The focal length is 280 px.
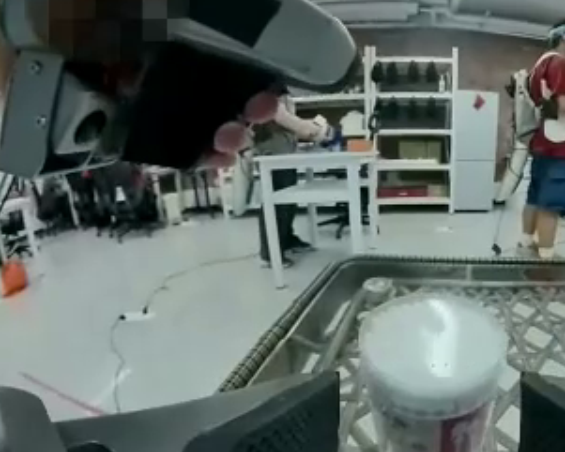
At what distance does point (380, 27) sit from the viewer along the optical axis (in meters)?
3.250

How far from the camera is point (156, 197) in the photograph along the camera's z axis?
13.623 feet

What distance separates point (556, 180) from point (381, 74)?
244.0cm

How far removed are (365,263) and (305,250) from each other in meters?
2.068

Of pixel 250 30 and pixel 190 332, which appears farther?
pixel 190 332

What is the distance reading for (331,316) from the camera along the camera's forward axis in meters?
0.279

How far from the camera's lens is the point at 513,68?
2650 millimetres

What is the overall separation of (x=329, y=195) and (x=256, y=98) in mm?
1448

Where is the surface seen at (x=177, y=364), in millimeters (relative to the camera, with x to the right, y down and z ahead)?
(-508, 597, 1296)

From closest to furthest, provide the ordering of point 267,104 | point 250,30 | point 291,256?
point 250,30
point 267,104
point 291,256

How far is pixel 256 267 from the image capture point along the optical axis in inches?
86.92

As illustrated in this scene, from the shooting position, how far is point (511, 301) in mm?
215

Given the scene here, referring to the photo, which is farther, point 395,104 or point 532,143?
point 395,104

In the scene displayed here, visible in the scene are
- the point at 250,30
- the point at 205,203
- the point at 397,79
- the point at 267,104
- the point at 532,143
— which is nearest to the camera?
the point at 250,30

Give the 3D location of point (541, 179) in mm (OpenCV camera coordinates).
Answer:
(1421, -305, 1139)

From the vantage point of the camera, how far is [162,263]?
2569 mm

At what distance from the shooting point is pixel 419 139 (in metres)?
3.103

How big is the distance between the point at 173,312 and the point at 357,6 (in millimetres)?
3560

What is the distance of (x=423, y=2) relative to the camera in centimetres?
269.0

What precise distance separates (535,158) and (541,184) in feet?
0.548

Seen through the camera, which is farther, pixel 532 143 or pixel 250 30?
pixel 532 143

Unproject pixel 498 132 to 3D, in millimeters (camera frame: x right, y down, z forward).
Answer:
(2722, -1353, 2921)

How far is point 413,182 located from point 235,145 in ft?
11.949
